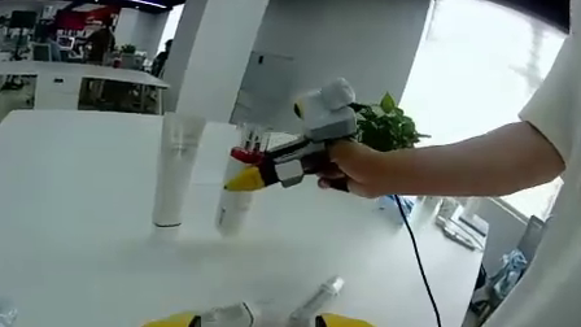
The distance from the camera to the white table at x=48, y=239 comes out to 29 centimetres.
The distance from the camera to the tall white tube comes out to 34 centimetres.
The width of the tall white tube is 4 centimetres.
